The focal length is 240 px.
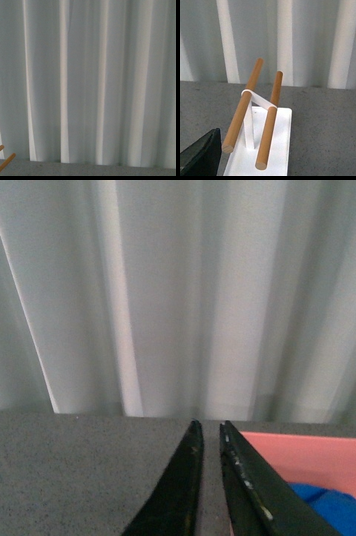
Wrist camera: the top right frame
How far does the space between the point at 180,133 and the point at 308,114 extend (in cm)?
28.6

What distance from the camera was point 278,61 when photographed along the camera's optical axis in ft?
2.192

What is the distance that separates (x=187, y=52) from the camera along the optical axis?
67.3 cm

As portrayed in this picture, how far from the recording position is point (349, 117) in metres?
0.562

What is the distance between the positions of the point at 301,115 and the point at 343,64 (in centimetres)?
18.3

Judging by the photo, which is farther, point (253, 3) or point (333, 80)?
point (333, 80)

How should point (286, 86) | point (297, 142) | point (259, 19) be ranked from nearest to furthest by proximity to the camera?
1. point (297, 142)
2. point (259, 19)
3. point (286, 86)

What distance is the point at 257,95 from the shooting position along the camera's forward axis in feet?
1.321

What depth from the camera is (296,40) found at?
0.605m

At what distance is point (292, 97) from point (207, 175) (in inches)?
21.99

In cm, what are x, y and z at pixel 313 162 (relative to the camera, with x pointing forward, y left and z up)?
(44.9, -8.6, -14.1)

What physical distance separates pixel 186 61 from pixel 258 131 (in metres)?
0.306

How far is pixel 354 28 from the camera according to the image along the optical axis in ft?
1.850

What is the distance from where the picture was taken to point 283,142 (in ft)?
1.627

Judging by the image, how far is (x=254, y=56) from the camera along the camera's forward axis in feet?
2.244

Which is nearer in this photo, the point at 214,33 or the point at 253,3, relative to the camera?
the point at 253,3

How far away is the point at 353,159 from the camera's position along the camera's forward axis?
17.77 inches

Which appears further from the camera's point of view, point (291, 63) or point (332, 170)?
point (291, 63)

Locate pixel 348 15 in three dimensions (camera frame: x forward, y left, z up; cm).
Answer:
(55.2, -18.9, 17.0)

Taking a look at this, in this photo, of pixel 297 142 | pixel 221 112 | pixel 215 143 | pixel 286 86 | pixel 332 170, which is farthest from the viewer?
pixel 286 86

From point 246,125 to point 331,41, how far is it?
1.098ft

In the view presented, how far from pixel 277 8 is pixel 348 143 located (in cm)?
35.6

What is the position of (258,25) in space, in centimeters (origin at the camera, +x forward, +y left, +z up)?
(64.5, 2.4, 16.3)
